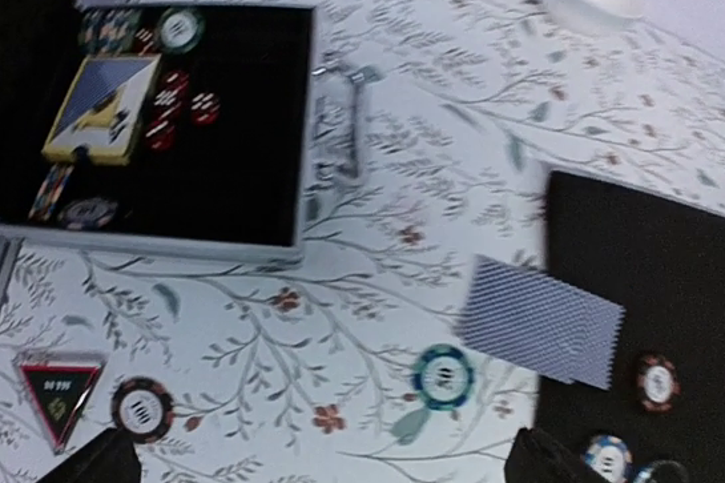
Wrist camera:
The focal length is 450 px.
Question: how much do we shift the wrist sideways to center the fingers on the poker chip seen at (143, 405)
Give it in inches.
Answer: Just about 4.2in left.

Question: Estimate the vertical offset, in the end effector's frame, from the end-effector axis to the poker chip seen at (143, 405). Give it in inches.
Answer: It's 4.3in down.

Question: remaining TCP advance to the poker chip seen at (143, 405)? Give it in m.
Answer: I'd say 0.110m.

